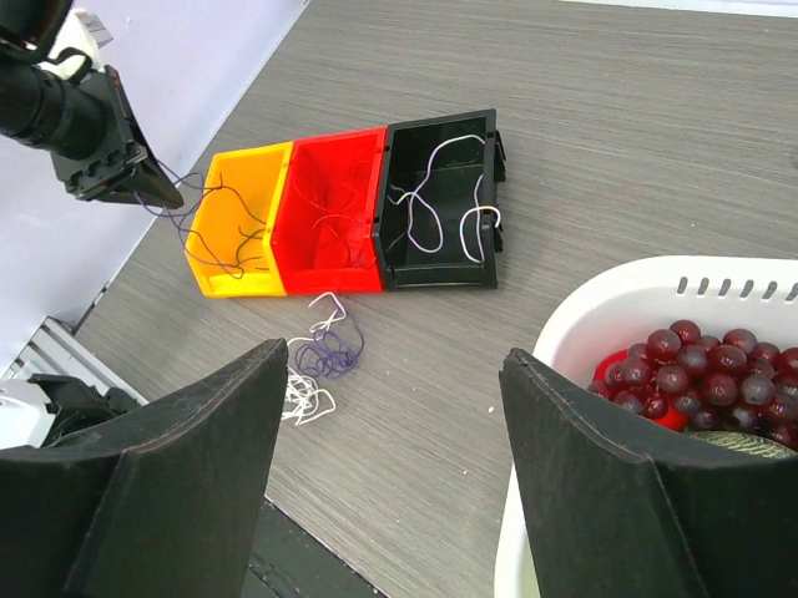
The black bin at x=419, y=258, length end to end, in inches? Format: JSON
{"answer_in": 7.1}
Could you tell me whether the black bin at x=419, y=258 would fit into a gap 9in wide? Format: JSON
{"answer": true}
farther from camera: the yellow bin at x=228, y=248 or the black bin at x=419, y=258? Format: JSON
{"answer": "yellow bin"}
